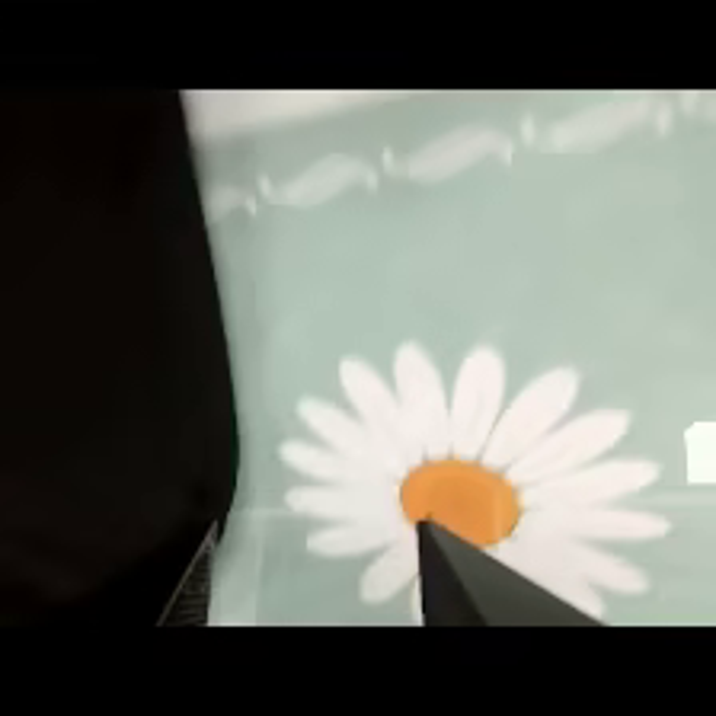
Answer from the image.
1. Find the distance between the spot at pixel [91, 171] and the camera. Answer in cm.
21.5 centimetres.
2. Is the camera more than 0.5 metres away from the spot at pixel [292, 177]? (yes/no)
No.
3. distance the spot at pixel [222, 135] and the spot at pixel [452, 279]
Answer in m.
0.077 metres.
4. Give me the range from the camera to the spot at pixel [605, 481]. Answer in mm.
228 millimetres.
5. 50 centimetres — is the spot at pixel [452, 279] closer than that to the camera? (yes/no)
Yes.
